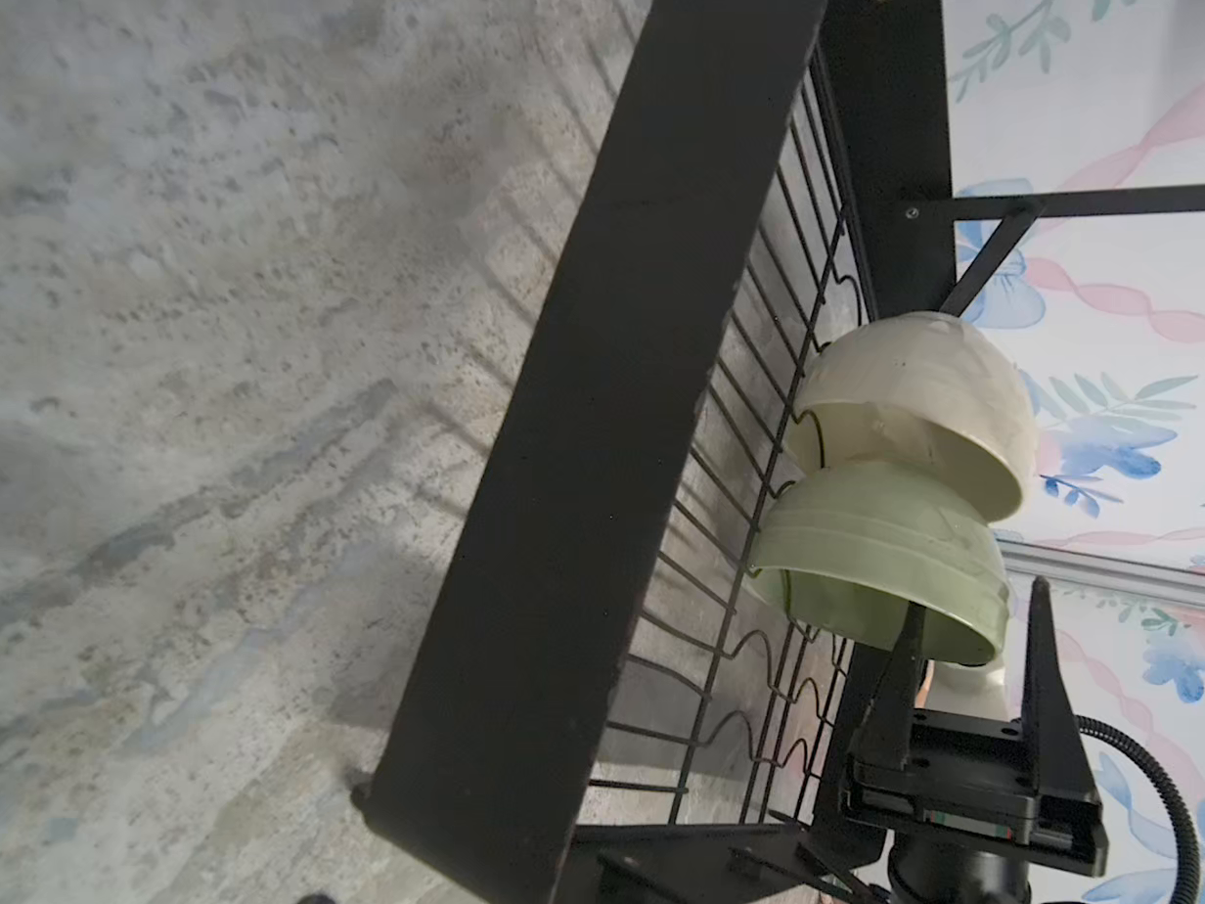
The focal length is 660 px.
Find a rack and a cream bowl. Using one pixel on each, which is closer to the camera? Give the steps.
Rack: pixel (525, 519), depth ≈ 13.3 cm
Cream bowl: pixel (913, 407), depth ≈ 25.8 cm
Depths: 13.3 < 25.8
Closer: rack
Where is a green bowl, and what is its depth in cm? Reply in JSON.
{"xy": [871, 560], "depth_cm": 24.2}
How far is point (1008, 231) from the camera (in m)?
0.285
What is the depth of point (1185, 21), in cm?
30.3
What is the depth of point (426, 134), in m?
0.141
